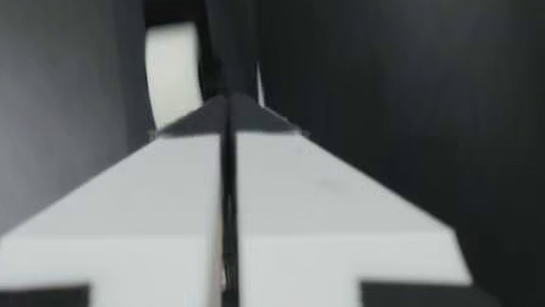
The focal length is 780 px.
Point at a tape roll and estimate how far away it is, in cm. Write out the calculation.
Position in the image: (172, 43)
Edges: (146, 78), (196, 73)
Size in pixels = sqrt((196 - 146)^2 + (78 - 73)^2) = 50 px
Physical size: about 2.0 cm
Distance = focal length * physical size / size in pixels = 780 * 2.0 / 50 = 31.2 cm
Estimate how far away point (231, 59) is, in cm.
31.7
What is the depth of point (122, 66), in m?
0.33
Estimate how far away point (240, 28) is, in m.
0.32
